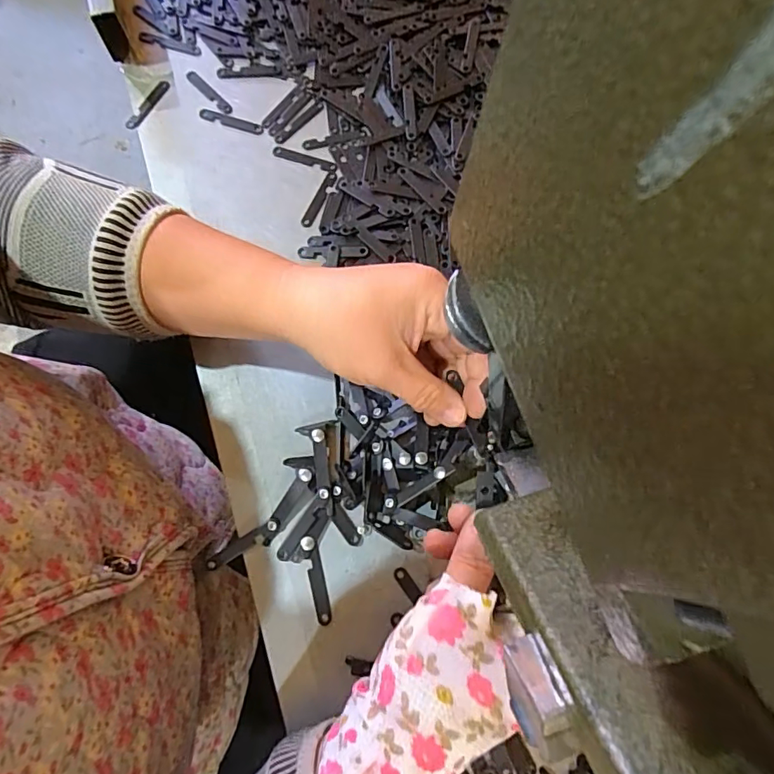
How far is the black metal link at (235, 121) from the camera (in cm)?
40.1
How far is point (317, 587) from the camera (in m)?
0.310
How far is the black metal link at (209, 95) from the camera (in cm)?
40.9
